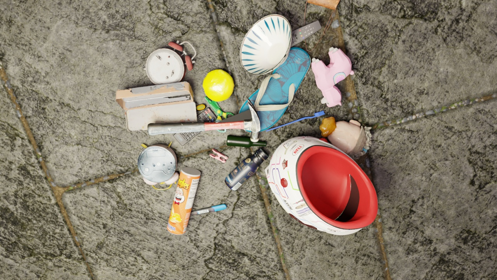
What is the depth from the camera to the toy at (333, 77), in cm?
104.0
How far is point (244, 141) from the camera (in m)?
1.088
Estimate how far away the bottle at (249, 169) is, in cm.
111.4
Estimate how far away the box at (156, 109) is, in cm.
103.9
